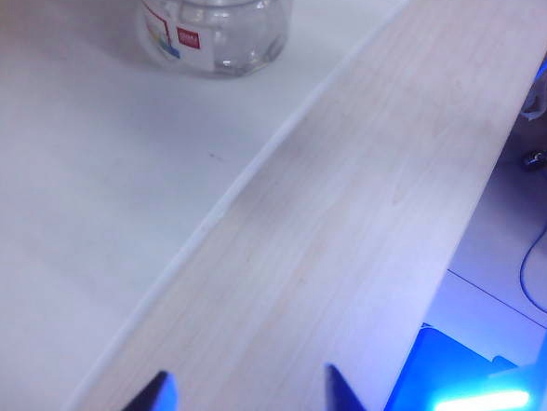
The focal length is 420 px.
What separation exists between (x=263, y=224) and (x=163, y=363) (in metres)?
0.12

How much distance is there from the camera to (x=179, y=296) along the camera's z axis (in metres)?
0.29

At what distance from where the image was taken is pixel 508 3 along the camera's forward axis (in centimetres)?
42.2

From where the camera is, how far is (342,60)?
1.001ft

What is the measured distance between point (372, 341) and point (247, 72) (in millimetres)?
206

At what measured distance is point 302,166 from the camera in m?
0.34

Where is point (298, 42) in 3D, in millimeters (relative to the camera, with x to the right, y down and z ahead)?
(18, -118, 307)

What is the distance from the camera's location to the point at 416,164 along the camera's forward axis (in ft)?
1.14

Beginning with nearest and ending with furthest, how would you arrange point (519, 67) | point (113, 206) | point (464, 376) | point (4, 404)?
point (4, 404) → point (113, 206) → point (519, 67) → point (464, 376)

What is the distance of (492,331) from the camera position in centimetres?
108.7

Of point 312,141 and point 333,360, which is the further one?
point 312,141

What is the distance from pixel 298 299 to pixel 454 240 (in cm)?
13.2

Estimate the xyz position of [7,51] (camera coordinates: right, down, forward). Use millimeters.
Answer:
(-173, -100, 284)

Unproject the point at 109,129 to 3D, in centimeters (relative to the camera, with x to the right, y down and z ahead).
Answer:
(-10.2, -4.8, 27.0)

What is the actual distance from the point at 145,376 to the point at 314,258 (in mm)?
137

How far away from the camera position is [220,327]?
0.29 m

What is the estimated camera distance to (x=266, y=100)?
0.29 metres

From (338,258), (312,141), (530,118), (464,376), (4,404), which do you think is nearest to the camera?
(4,404)

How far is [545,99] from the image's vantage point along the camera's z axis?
1.26 metres

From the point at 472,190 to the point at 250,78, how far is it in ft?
0.66

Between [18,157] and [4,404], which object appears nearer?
[4,404]

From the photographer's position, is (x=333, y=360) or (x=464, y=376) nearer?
(x=333, y=360)

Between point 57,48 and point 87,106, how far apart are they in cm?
5.0
